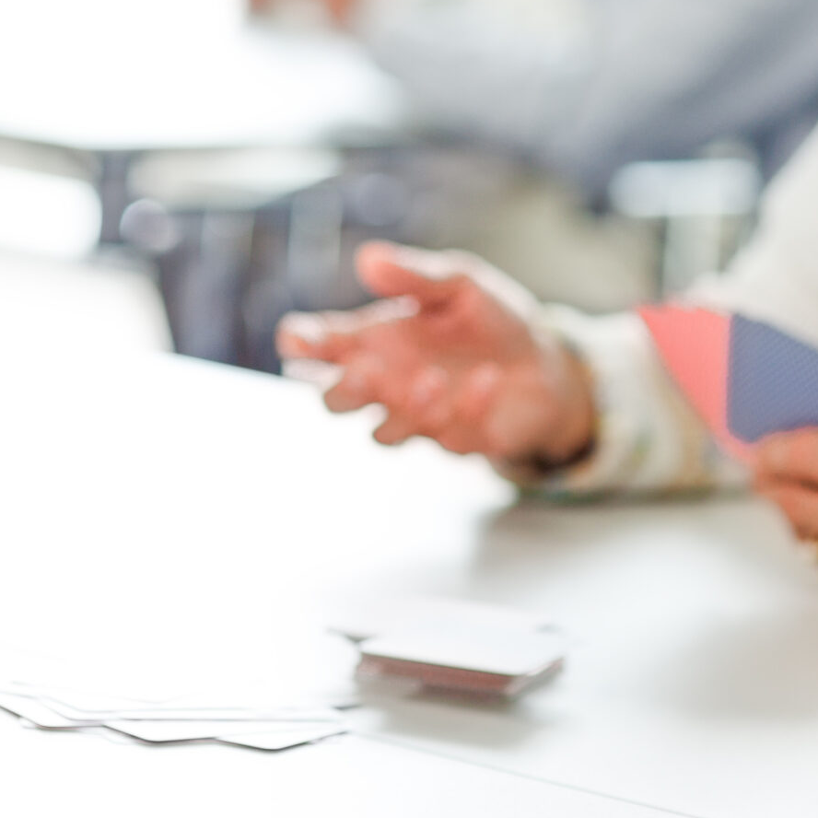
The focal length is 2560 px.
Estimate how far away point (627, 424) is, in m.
1.066
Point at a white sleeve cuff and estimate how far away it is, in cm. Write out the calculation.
Position in the image: (626, 416)
Opposite edges: (586, 315), (654, 492)
Apparent size = sqrt((654 - 586)**2 + (492 - 315)**2) = 190 px
Physical size ~ 8.0 cm
Distance from the camera = focal length * physical size / apparent size = 2560 * 8.0 / 190 = 107.8 cm
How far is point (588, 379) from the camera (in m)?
1.093
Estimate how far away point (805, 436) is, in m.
0.966
